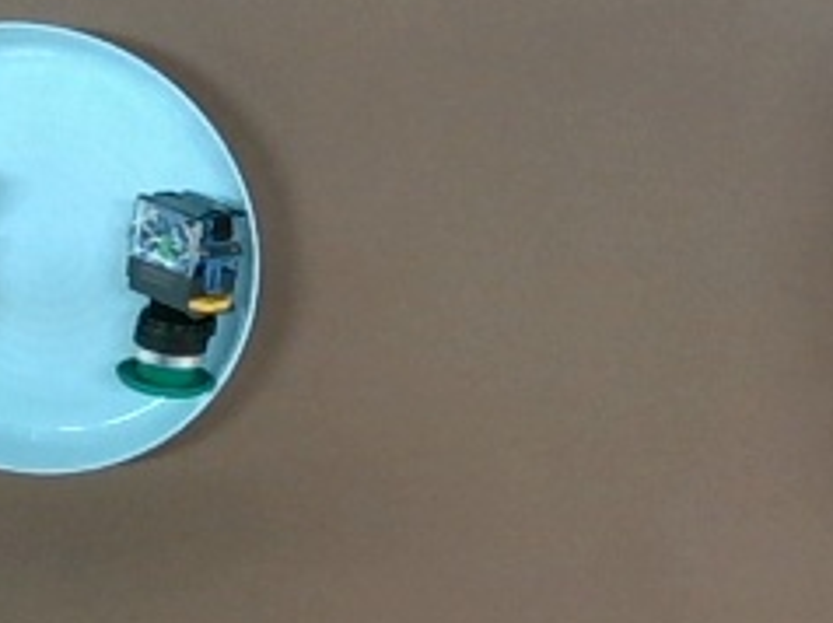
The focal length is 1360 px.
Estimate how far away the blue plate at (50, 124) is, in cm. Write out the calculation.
Real span ≈ 18.4 cm
Opposite edges: (29, 26), (29, 470)
Span in pixels = 470 − 26 = 444 px
Depth = focal length × real span / span in pixels = 1360 × 18.4 / 444 = 56.4 cm
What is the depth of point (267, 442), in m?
0.59
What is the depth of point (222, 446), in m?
0.59
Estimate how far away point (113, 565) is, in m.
0.60
